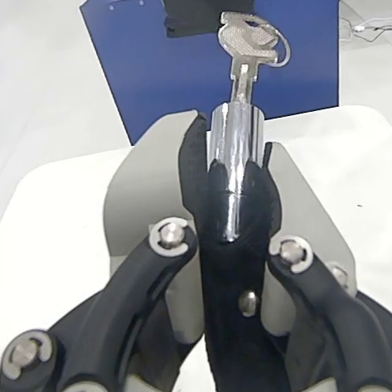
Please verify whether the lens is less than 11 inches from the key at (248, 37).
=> yes
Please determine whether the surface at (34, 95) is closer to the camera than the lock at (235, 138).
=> no
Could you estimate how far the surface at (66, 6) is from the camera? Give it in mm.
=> About 3632 millimetres.
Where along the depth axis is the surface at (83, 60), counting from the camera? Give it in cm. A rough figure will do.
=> Depth: 259 centimetres.
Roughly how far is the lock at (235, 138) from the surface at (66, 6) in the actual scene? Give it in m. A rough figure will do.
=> About 4.11 metres, straight-line.
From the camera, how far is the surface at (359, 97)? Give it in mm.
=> That's 1725 millimetres.
